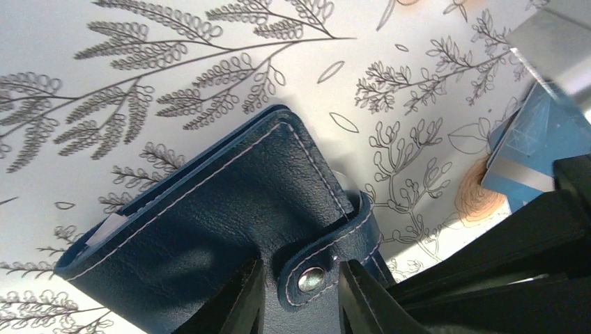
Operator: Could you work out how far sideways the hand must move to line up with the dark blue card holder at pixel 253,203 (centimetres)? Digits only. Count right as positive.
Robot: -1.5
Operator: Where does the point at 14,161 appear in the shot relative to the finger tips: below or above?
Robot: above
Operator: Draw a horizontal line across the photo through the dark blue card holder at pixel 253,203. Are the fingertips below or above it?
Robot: below
